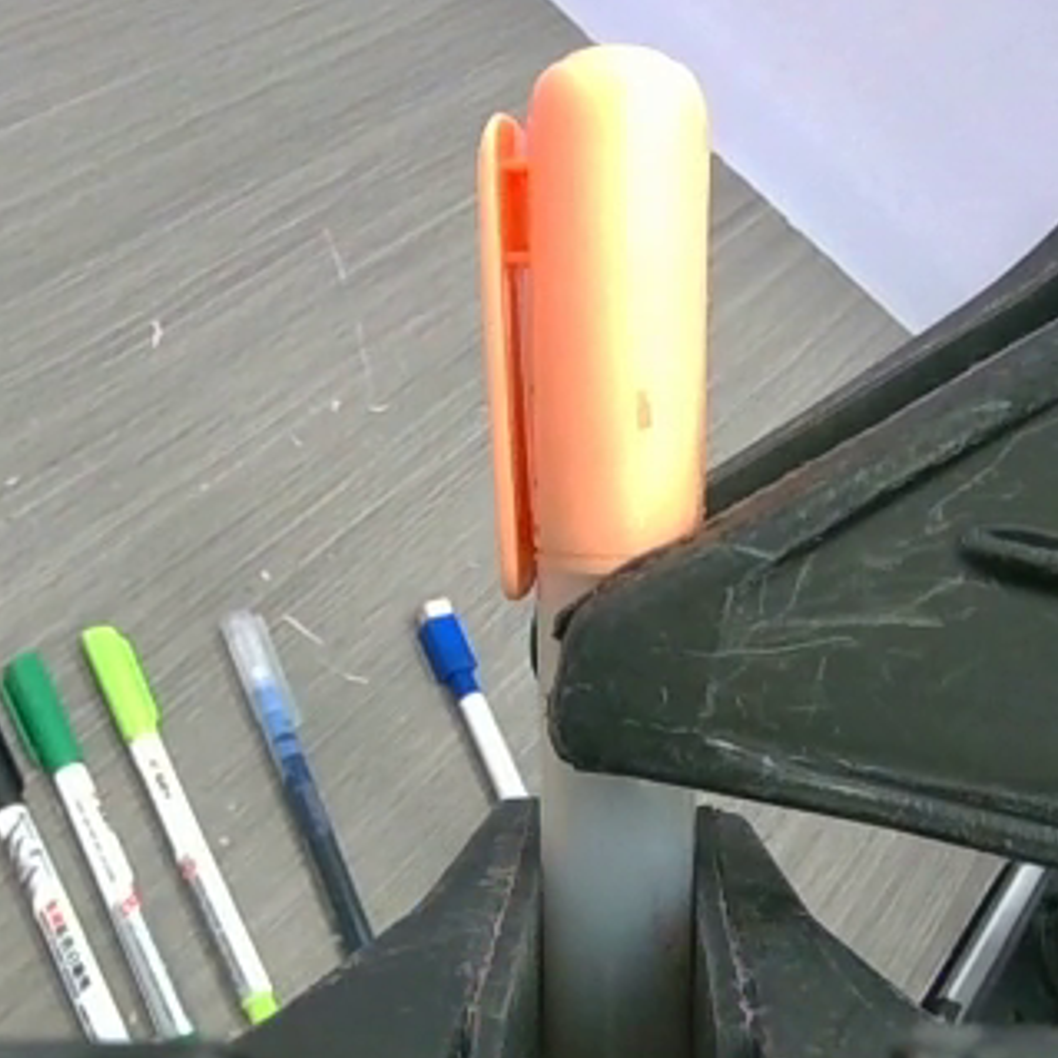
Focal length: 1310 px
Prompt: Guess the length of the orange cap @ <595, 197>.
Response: Best guess, 4.0 centimeters.

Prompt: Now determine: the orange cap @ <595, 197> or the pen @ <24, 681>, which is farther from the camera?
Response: the pen

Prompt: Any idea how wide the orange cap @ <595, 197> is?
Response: roughly 1.9 centimeters

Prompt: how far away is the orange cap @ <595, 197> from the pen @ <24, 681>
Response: approx 36.6 centimeters

